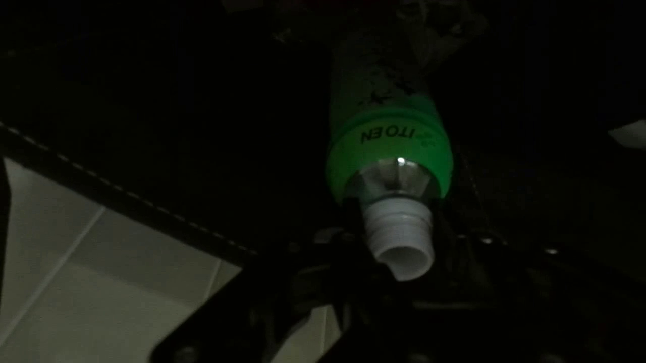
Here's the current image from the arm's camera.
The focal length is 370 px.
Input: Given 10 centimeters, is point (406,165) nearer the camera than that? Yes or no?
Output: no
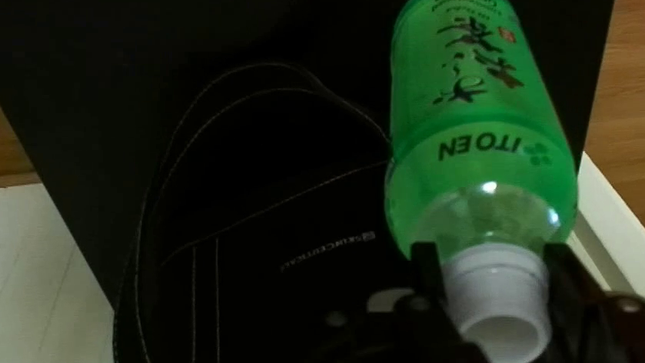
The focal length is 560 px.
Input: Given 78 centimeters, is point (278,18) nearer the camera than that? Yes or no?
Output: yes
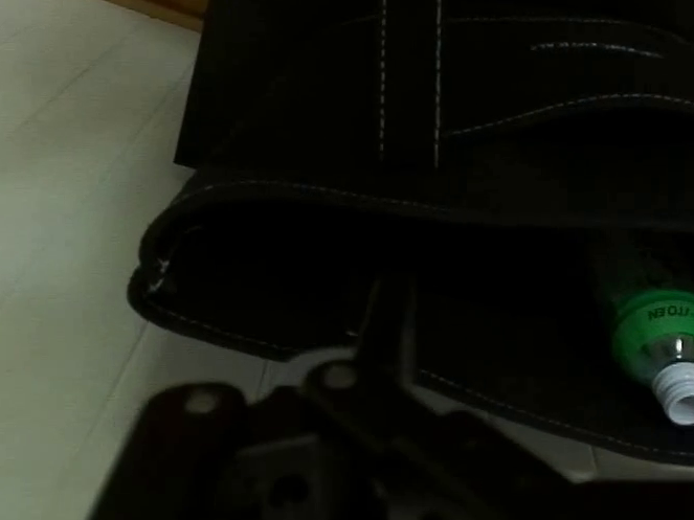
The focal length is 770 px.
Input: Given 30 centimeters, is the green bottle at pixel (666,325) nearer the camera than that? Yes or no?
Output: no
